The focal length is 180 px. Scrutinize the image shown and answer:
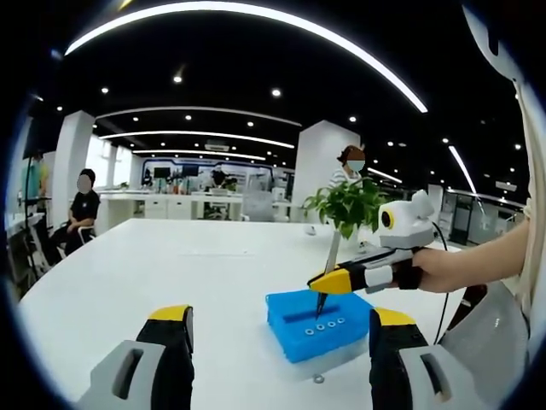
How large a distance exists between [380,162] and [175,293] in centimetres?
556.6

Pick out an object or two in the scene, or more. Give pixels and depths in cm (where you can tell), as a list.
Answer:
- potted plant (350,205): 67.1 cm
- blue container (295,335)
- washers (331,323): 28.8 cm
- tweezers (329,260): 21.5 cm

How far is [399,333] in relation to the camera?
64 mm

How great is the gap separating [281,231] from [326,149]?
2.600 metres

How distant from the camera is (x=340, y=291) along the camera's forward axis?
0.191 metres

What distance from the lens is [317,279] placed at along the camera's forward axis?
8.18 inches

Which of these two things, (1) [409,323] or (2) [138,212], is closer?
(1) [409,323]

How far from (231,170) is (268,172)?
1073 millimetres

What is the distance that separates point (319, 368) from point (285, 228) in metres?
0.936

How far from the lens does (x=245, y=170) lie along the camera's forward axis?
4981 mm

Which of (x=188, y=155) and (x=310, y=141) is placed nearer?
(x=310, y=141)

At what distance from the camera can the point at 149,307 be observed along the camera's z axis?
0.244 meters

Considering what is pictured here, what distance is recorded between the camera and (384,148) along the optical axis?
3766mm

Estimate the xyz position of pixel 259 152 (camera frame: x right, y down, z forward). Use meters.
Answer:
(-0.667, -2.059, 4.952)

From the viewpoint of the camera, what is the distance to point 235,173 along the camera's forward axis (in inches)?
194.24

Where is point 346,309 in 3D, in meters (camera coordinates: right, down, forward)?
(0.128, 0.173, 0.314)

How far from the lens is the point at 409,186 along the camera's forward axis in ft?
13.790

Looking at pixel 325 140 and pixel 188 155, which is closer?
pixel 325 140
